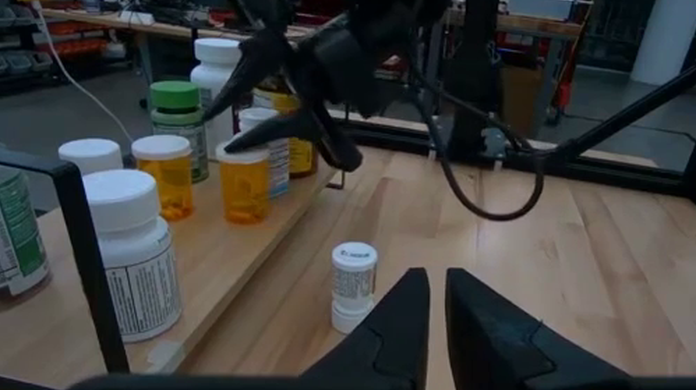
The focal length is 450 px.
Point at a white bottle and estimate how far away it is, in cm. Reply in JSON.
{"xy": [122, 190], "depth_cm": 24.3}
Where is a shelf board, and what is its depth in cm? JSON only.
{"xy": [28, 343], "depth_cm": 26.3}
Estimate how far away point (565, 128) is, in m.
3.287
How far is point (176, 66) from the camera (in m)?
2.563
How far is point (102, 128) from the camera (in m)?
2.884
